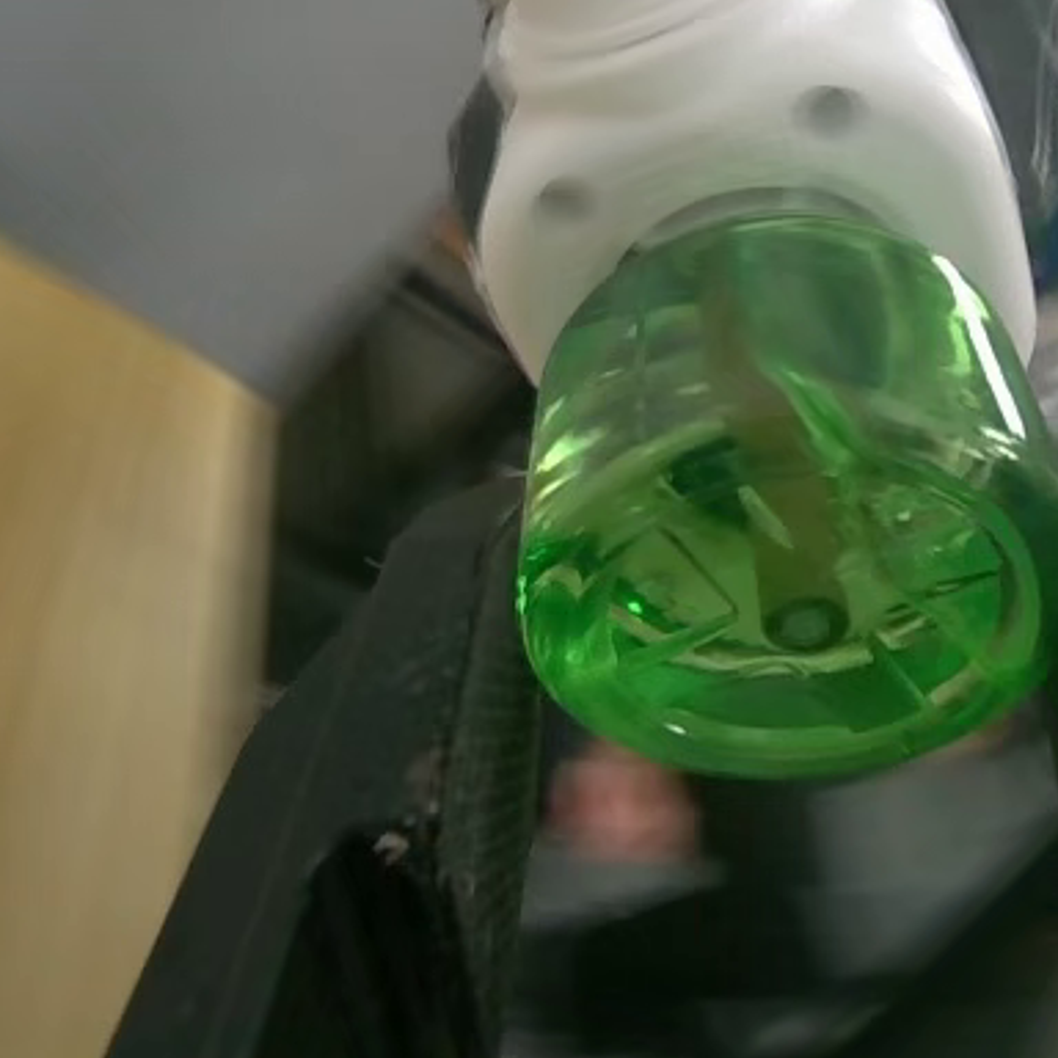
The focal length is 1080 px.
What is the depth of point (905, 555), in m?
0.078
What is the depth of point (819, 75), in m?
0.098
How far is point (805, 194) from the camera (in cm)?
10.0
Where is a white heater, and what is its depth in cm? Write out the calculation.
Location: (723, 100)
Opposite edges: (497, 89), (968, 62)
Size in pixels = sqrt((968 - 497)^2 + (89 - 62)^2) = 472 px
Physical size ≈ 4.5 cm
Distance from the camera = focal length * physical size / size in pixels = 1080 * 4.5 / 472 = 10.3 cm
